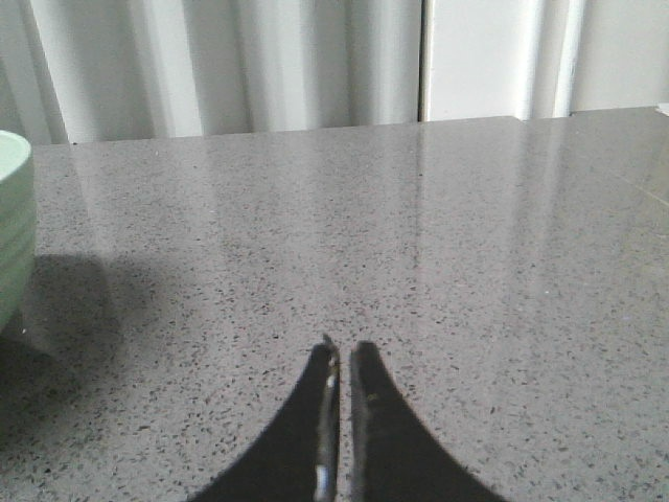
### Looking at this photo, is the surface at (502, 451) farther from the camera than the surface at (180, 17)?
no

### Please tell me the depth of the surface at (620, 227) as seen from the camera. Use centimetres. Just the number.
35.7

### What's the range from the camera to the surface at (212, 218) (centimetres)? Just the number.
40.1

### What depth does the camera see the surface at (593, 483) at (centimetres)? Just the number.
17.8

